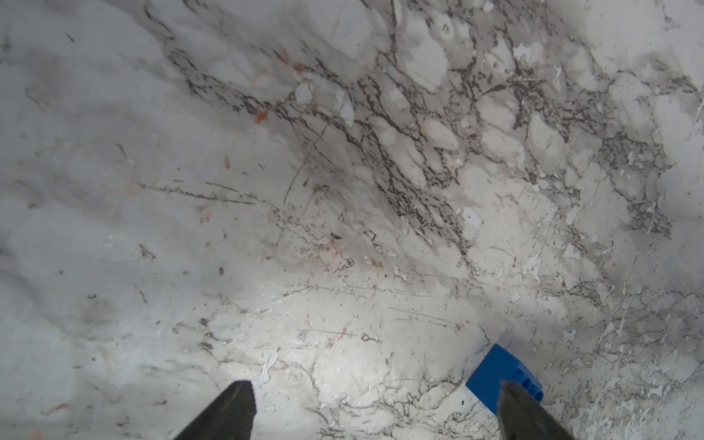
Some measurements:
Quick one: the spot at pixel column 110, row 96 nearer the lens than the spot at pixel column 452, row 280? yes
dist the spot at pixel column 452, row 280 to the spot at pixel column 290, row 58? around 13.1 centimetres
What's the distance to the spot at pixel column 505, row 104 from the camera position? around 15.9 centimetres
